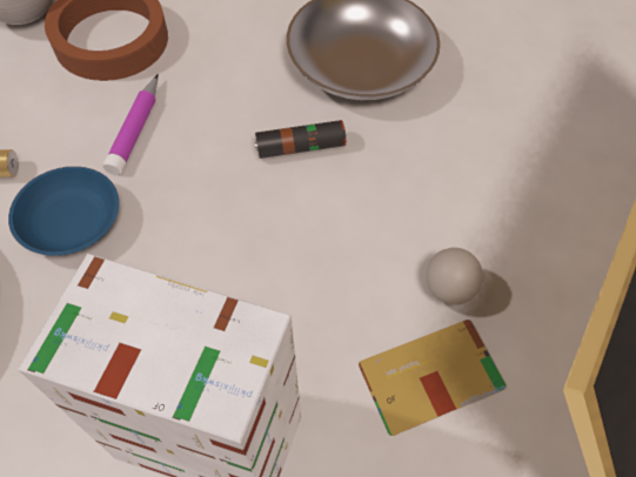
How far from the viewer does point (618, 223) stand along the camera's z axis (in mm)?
516

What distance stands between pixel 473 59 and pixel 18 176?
0.390 meters

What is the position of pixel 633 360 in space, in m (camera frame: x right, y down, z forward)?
(0.148, 0.057, 0.315)

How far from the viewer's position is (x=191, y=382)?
29.3 centimetres

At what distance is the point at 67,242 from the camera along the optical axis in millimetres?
507

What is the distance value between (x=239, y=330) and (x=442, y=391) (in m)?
0.196

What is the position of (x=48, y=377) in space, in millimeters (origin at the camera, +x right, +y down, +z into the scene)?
(-112, 58, 295)

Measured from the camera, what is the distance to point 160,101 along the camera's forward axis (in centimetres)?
58.1

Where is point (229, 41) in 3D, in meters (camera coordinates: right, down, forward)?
(-0.078, -0.175, 0.617)

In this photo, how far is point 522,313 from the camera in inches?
18.86

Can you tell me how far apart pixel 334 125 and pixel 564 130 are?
0.195m

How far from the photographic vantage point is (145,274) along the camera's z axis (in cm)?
31.9

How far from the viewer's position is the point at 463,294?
45.6cm

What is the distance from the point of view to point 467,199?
529mm

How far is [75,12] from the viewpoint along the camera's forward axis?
61.9 centimetres
